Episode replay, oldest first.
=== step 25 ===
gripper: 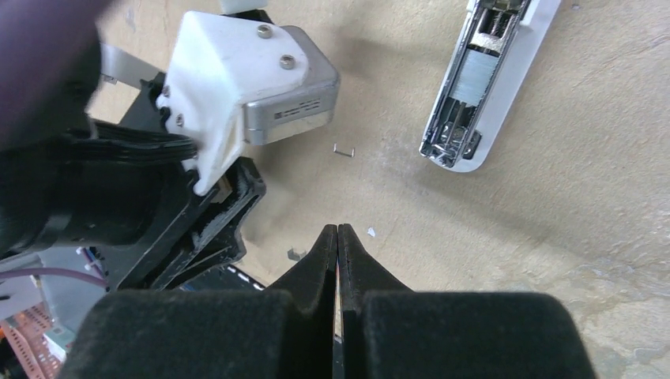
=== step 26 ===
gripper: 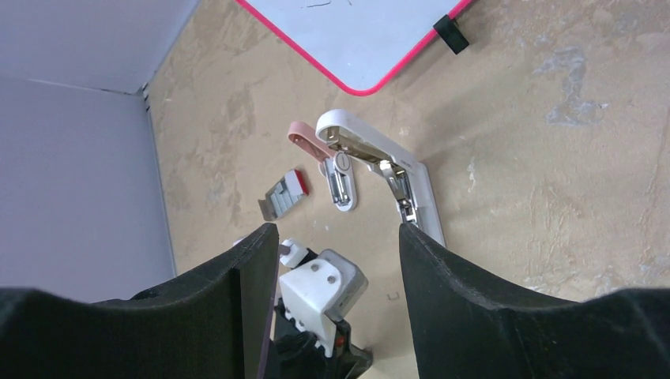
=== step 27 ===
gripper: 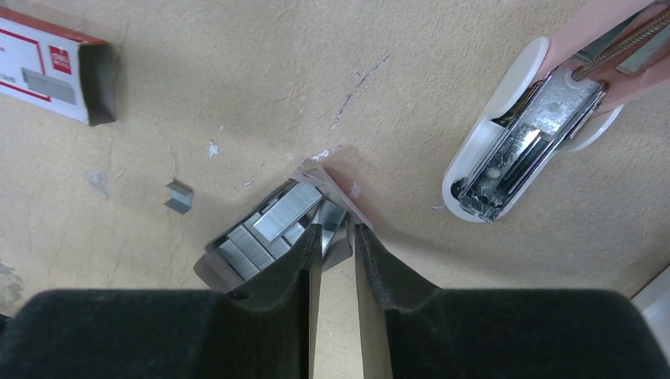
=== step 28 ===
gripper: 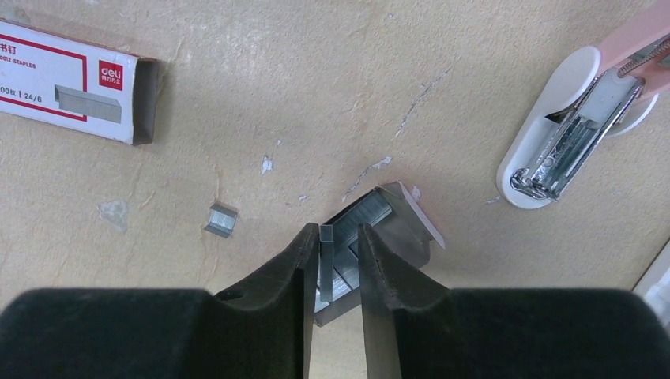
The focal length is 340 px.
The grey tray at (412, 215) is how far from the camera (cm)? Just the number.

14.6

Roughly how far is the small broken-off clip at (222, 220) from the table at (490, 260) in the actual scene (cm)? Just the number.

13.4

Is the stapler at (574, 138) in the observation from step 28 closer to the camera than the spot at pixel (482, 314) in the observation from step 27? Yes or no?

no

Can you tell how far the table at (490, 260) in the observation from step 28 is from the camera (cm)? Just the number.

17.0

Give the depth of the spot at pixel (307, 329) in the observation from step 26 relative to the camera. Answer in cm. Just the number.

27.3

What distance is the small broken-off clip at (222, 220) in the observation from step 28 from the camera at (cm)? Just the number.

17.0

